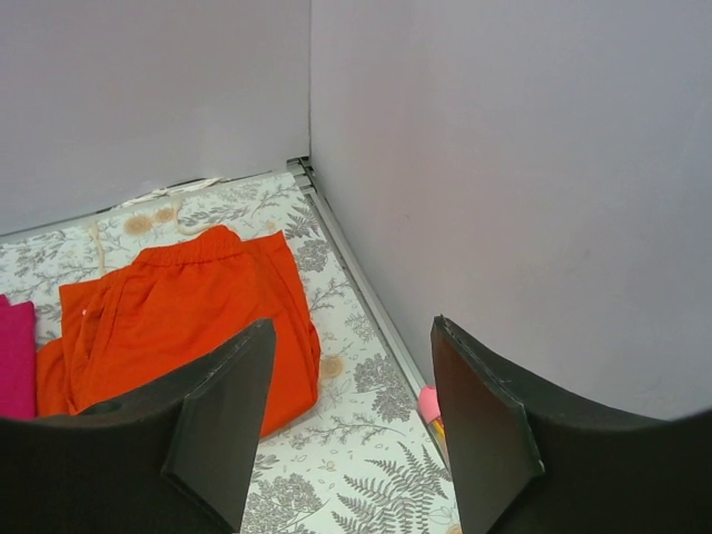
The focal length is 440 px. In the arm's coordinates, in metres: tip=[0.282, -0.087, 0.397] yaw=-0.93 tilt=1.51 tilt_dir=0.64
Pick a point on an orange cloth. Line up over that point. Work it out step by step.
Orange cloth: pixel (159, 312)
Spot straight below the gripper: (327, 505)
Gap right in the image ≈ -0.208 m
Gap up in the image ≈ 0.194 m
Image right, in the arm's axes = (cos(yaw), sin(yaw)) = (cos(-0.93), sin(-0.93)) = (0.598, -0.802)
Image up, in the arm's axes = (-sin(yaw), cos(yaw)) = (0.802, 0.598)
Move = gap right · image right + gap up · image up = -0.208 · (0.598, -0.802) + 0.194 · (0.802, 0.598) = (0.031, 0.283) m
Goal = tip + move = (0.282, -0.087) + (0.031, 0.283) = (0.313, 0.196) m
Distance to move = √(0.031² + 0.283²) = 0.285 m
Lined up to begin with (within 0.02 m)? 0.285 ≥ 0.02, so no
